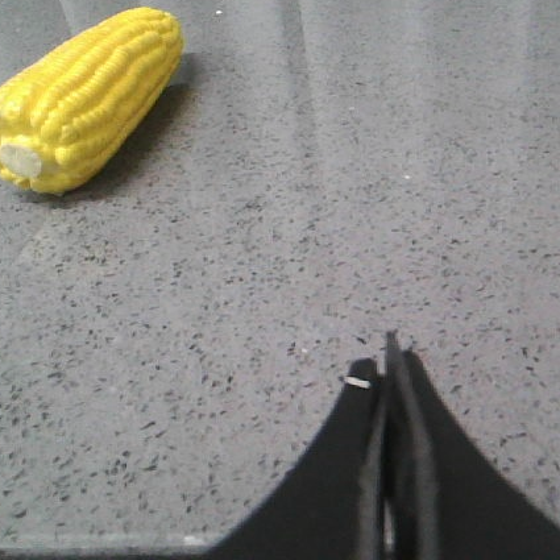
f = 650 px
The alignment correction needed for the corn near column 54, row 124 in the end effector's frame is 0.13 m left and 0.02 m up.
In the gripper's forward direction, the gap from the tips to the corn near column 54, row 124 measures 0.16 m.
